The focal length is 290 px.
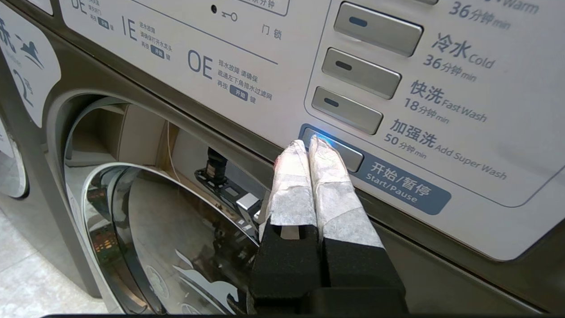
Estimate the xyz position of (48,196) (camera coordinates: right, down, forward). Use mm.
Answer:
(-472, 75, 579)

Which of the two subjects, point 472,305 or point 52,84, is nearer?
point 472,305

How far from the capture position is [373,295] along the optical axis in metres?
0.064

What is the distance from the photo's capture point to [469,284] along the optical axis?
128mm

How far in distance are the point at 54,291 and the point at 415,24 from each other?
1184mm

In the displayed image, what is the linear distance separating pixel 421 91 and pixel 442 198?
1.79 inches

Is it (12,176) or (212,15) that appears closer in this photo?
(212,15)

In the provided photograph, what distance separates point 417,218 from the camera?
12.7cm

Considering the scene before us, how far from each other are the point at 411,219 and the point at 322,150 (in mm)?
51

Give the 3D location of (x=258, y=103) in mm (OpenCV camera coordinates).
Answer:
(-12, -27, 142)

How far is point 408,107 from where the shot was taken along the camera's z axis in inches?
4.10

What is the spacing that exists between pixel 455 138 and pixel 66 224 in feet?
2.527

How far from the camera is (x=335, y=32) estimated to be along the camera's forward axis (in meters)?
0.106

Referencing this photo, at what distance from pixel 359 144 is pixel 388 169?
0.62 inches

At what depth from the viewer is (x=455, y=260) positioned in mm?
127

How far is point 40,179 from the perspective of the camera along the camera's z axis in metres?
0.552

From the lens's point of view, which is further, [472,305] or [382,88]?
[472,305]

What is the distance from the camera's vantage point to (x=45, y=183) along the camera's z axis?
0.553m

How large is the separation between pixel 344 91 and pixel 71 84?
0.812ft

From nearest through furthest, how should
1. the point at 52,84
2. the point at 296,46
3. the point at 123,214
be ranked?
the point at 296,46, the point at 52,84, the point at 123,214

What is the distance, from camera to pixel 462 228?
118 millimetres

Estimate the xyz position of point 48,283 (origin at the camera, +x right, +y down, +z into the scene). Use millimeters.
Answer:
(-737, 393, 906)

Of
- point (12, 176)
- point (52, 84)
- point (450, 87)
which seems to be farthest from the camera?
point (12, 176)
